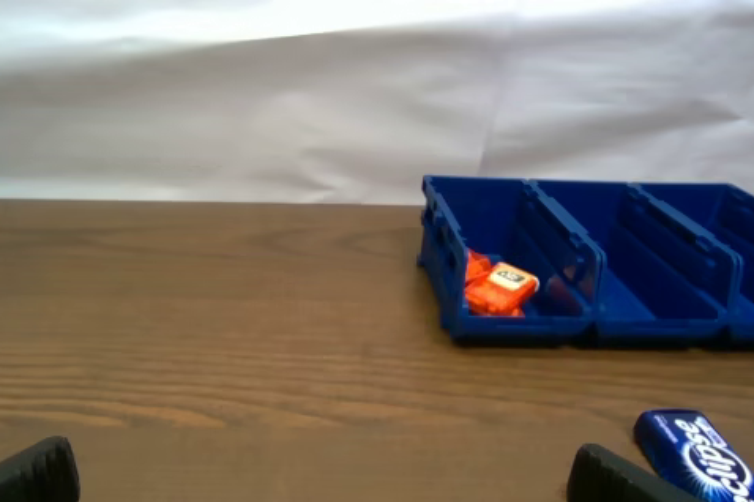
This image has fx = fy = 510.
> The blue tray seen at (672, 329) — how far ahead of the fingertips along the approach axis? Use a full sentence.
In the pointing direction, the distance still to close between the jaws and the blue tray seen at (672, 329) is 10.5 inches.
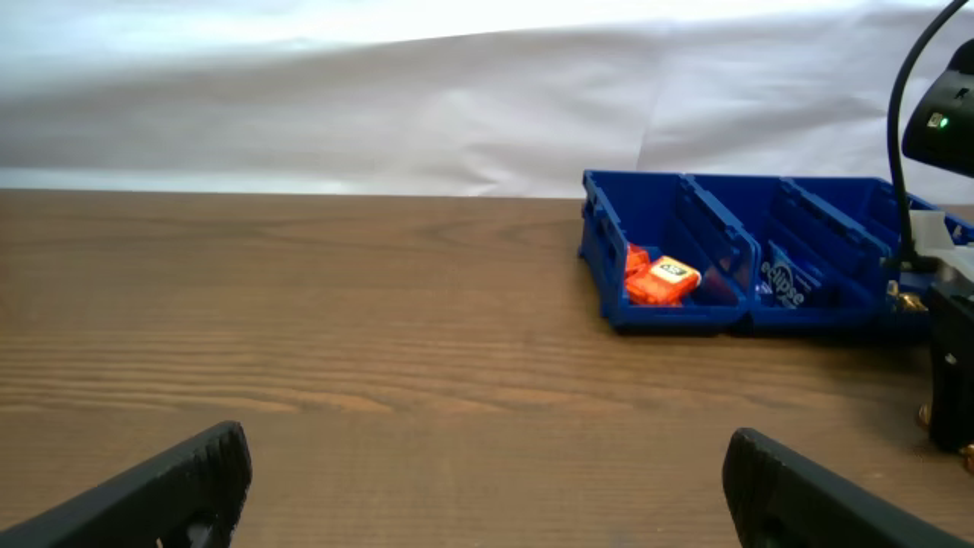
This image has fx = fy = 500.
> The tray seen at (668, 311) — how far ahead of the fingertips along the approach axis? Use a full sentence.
In the pointing direction, the distance still to close between the jaws and the tray seen at (668, 311) is 10.3 inches.
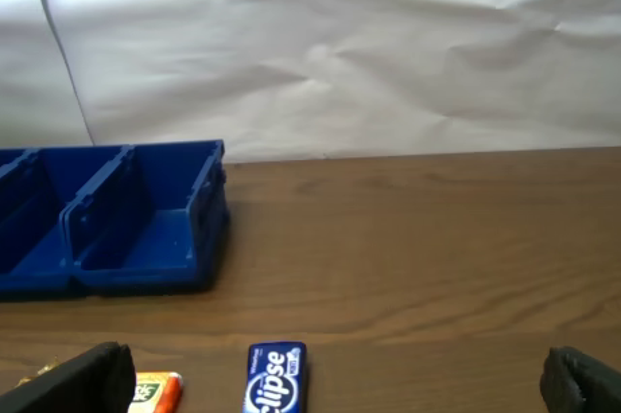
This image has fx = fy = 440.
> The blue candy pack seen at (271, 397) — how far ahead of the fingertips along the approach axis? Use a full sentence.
In the pointing direction, the distance still to close between the jaws and the blue candy pack seen at (271, 397) is 4.1 inches.
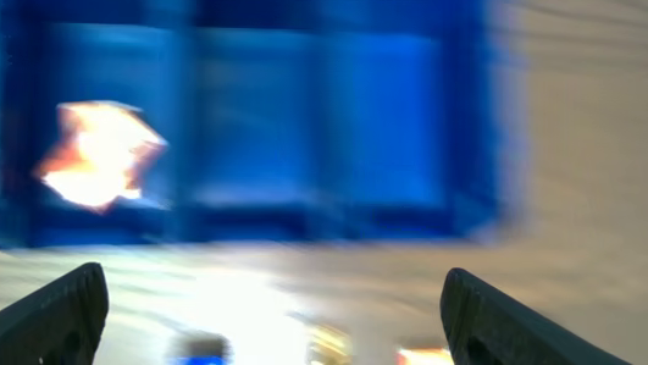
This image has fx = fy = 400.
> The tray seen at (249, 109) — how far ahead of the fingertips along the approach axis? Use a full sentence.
In the pointing direction, the distance still to close between the jaws and the tray seen at (249, 109) is 8.0 inches.
